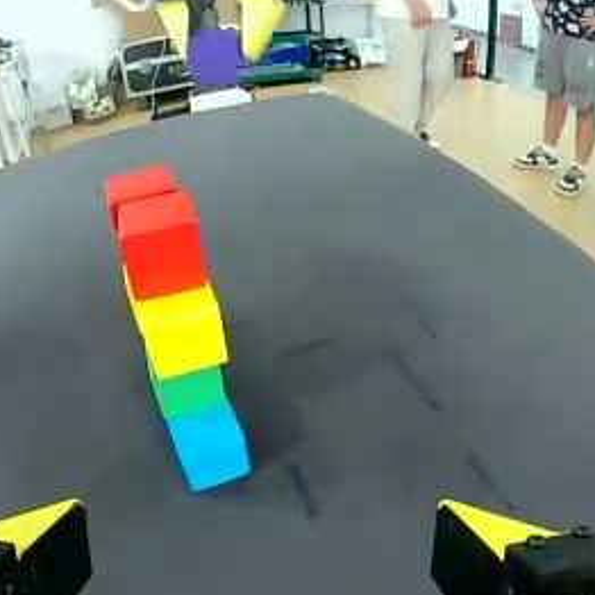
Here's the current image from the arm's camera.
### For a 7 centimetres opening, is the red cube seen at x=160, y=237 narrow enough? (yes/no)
Yes

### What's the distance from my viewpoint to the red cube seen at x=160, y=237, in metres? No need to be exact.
~0.17 metres

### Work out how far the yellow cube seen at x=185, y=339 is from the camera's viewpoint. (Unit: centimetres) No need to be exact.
~18 centimetres

